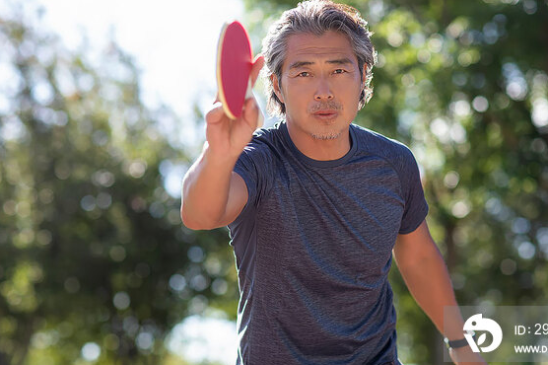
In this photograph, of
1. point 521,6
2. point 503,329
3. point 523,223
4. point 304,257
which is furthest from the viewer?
point 523,223

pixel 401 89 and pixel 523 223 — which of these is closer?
pixel 401 89

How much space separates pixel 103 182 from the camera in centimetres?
1638

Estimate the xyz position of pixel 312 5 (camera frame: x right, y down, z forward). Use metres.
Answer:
(0.15, -0.70, 3.01)

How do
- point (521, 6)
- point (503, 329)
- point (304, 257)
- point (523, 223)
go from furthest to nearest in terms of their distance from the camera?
point (523, 223) → point (503, 329) → point (521, 6) → point (304, 257)

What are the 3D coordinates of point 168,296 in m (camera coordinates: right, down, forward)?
(-2.30, 2.47, 16.49)

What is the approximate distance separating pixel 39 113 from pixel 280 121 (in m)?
14.4

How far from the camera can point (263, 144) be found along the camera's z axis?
9.34 ft

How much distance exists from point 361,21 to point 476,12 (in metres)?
9.70

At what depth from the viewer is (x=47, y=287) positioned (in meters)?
15.7

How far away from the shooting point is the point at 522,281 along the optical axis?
21.3m

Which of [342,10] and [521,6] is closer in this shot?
[342,10]

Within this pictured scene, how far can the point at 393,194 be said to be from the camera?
9.81 ft

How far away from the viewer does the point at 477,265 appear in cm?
2142

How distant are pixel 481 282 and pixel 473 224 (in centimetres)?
165

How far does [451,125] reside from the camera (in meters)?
14.8

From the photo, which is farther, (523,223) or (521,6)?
(523,223)

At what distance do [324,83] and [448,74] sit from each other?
401 inches

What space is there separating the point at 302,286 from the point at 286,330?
6.9 inches

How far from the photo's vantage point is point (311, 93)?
9.21 ft

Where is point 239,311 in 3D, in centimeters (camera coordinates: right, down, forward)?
(-13, 50, 294)

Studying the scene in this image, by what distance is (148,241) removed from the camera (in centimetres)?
1620

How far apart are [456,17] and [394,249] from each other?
10.6 meters
